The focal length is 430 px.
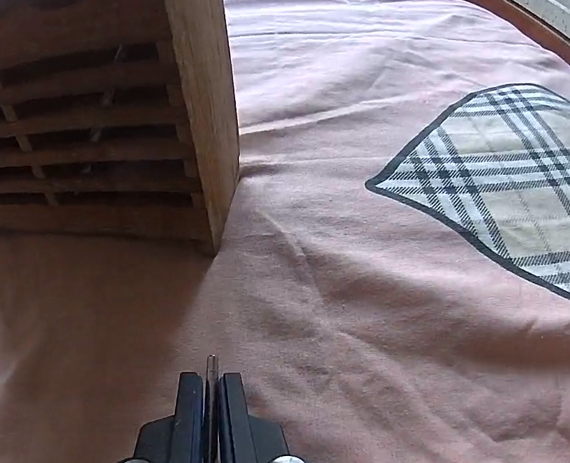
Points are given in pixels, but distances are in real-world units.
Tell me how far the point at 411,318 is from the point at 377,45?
0.871 feet

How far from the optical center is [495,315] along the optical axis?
0.152m

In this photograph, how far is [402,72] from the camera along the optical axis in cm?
30.3

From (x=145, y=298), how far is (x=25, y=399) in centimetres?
6.3

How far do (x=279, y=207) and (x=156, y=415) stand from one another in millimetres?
110

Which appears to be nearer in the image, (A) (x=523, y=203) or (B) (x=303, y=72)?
(A) (x=523, y=203)

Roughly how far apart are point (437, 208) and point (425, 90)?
4.93 inches

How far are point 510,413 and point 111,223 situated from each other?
177mm

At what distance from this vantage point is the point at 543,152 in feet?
0.737

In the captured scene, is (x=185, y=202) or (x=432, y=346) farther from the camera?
(x=185, y=202)

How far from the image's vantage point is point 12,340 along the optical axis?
0.148m

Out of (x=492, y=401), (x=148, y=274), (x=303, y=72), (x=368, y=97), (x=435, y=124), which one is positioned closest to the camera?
(x=492, y=401)

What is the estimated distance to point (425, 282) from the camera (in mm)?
166

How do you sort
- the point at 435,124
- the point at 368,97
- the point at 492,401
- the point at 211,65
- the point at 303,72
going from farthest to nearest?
the point at 303,72 → the point at 368,97 → the point at 435,124 → the point at 211,65 → the point at 492,401

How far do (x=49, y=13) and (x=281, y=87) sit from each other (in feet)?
0.630

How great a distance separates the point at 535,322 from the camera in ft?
0.483

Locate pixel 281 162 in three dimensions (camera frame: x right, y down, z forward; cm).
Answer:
(-0.1, -3.6, 22.5)

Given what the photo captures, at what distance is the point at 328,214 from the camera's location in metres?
0.196

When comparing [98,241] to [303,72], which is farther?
[303,72]

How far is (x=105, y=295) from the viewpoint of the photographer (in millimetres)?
165

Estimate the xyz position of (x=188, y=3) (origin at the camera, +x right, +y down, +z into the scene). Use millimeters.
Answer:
(-27, -74, 122)

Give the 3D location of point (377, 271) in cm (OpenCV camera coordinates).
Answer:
(3.8, 1.6, 17.1)

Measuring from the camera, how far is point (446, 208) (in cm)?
19.7
